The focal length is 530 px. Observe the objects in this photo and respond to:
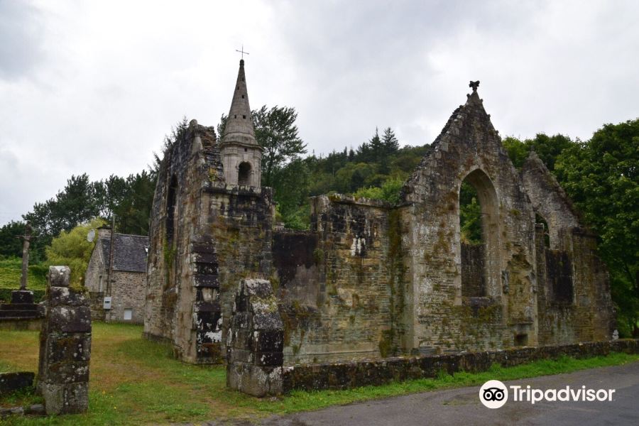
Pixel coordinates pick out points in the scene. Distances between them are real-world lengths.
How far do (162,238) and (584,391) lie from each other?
1255 centimetres

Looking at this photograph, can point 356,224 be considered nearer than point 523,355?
No

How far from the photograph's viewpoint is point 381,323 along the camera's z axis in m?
15.4

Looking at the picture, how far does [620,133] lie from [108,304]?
90.0ft

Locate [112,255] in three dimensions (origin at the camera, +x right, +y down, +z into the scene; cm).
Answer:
(-1273, 260, 3281)

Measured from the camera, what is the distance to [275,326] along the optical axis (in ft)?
29.2

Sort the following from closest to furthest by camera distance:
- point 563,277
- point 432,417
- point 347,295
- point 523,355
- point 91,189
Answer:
point 432,417
point 523,355
point 347,295
point 563,277
point 91,189

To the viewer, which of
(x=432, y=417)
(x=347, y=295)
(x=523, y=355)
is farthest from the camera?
(x=347, y=295)

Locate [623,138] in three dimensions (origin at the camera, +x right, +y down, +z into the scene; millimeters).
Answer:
(12135, -2959, 21281)

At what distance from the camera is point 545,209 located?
22031 millimetres

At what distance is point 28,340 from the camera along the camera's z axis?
15.9m

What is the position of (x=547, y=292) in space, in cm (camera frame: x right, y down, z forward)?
(840, 291, 1964)

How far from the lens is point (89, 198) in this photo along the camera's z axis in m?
71.7

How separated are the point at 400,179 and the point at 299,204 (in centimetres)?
1041

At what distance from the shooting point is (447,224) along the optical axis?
16.2 meters

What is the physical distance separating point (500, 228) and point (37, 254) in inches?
2199

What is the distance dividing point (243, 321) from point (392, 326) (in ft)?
24.3

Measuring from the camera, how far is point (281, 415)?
762cm

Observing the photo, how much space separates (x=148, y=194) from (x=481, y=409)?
157 feet

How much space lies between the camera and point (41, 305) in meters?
20.1

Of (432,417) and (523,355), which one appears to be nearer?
(432,417)

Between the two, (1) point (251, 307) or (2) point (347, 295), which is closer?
(1) point (251, 307)

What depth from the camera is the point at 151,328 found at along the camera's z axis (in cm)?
1725
